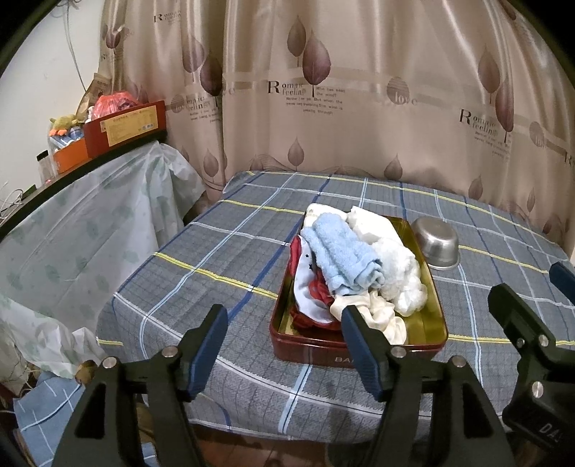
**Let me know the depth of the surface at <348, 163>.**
It's about 575mm away.

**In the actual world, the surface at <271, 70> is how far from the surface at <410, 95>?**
Roughly 388mm in a straight line.

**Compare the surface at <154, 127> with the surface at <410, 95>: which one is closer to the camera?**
The surface at <410, 95> sits closer.

